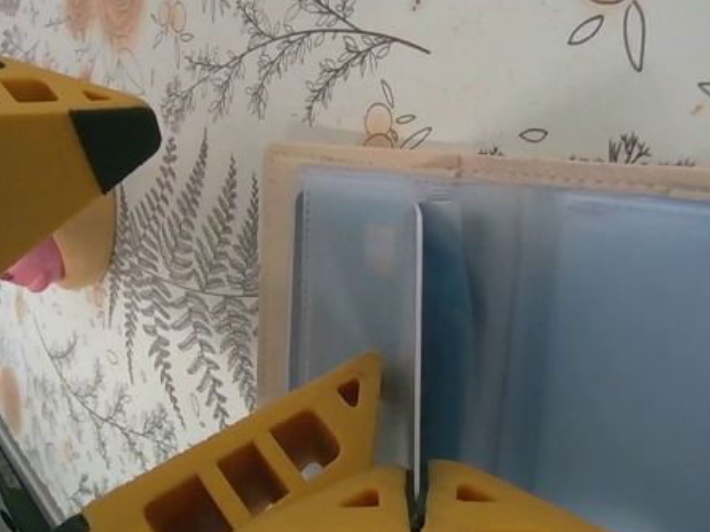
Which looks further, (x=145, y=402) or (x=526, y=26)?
(x=145, y=402)

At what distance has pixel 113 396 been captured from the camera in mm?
275

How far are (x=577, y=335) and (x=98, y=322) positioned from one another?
0.750 feet

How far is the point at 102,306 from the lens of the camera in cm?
27.7

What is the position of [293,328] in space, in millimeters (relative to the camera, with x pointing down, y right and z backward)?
(17, -16, -171)

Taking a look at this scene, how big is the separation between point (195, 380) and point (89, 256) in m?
0.08

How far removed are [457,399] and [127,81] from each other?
7.23 inches

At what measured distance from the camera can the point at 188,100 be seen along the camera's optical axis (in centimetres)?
20.8

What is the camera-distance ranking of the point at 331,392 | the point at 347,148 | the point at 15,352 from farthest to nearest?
the point at 15,352 > the point at 347,148 > the point at 331,392

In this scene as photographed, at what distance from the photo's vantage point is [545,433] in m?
0.11

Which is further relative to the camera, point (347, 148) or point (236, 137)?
point (236, 137)

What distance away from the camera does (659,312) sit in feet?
0.31

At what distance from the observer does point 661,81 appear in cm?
9.5

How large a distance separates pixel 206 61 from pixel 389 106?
0.273 ft

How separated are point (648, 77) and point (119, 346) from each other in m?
0.23

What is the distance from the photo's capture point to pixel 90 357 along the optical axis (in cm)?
29.1

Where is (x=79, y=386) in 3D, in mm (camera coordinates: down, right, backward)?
(56, -127, -304)

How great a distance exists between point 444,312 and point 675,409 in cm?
4.6

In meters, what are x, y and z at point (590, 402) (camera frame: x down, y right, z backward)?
(0.023, 0.040, -0.104)

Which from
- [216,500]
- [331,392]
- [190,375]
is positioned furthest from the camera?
[190,375]

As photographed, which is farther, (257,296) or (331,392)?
(257,296)

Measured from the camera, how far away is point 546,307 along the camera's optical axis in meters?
0.11

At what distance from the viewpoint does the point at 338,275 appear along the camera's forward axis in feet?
0.50
